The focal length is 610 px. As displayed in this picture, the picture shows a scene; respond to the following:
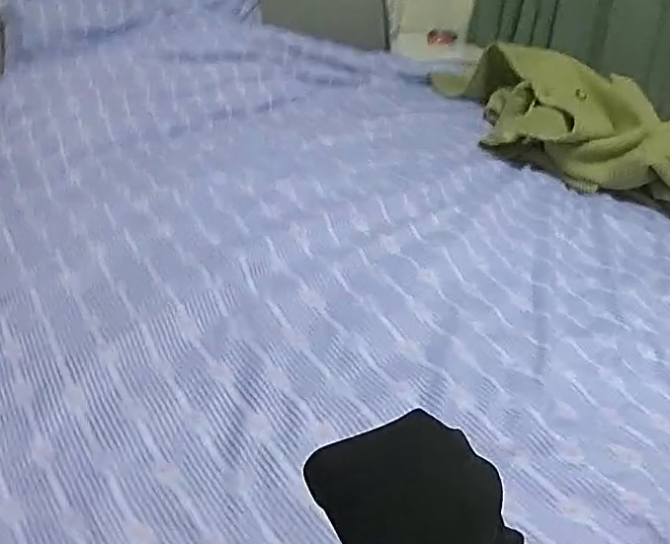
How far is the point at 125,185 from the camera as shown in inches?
37.46

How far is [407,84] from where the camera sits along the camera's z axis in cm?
155.0

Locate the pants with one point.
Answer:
(411, 524)

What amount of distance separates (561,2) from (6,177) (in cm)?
189.1

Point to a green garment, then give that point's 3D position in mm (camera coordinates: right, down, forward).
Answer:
[579, 129], at (462, -290, 1093)

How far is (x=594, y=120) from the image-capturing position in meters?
1.157

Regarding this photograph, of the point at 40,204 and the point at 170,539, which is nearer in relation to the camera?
the point at 170,539

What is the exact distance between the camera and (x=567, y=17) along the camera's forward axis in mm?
1988

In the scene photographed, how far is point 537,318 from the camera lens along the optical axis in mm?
754

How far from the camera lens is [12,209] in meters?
0.879

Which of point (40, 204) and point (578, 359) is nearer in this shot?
point (578, 359)

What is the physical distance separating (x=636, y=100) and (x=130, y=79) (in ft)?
3.511

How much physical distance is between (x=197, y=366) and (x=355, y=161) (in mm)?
581

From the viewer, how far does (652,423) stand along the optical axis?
24.47 inches

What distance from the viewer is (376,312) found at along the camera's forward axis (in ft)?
2.377

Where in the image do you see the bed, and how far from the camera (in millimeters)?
(223, 297), 726 millimeters

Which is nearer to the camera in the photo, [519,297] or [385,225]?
[519,297]

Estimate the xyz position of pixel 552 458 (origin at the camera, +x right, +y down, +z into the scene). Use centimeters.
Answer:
(21.9, 18.6, 56.3)

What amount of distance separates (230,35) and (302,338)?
38.96 inches

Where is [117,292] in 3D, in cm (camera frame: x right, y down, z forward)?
(-27.1, 1.8, 72.3)
